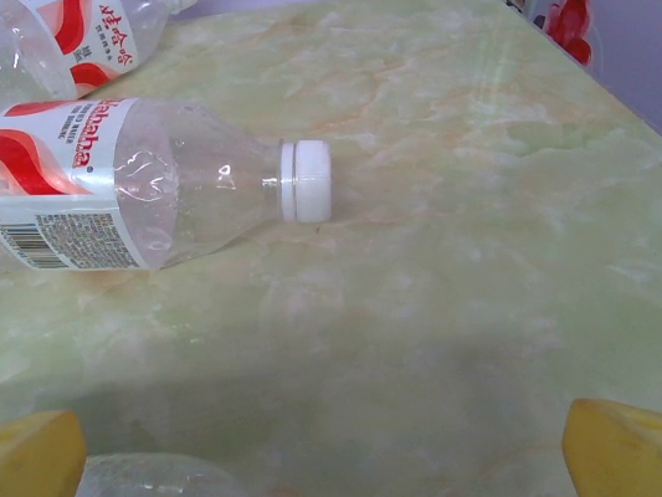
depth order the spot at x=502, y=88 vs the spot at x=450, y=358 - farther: The spot at x=502, y=88
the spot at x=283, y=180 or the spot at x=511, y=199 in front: The spot at x=283, y=180
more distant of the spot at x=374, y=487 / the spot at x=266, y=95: The spot at x=266, y=95
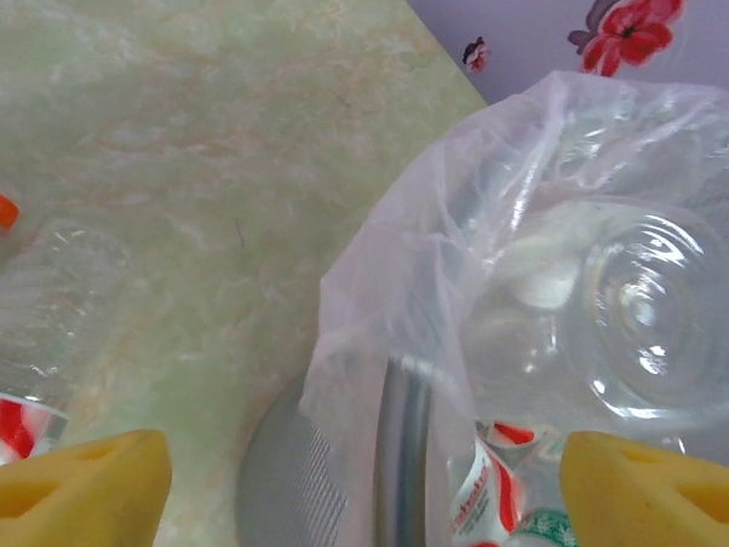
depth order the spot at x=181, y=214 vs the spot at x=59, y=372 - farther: The spot at x=181, y=214
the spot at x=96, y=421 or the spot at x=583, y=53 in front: The spot at x=96, y=421
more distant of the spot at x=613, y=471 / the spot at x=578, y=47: The spot at x=578, y=47
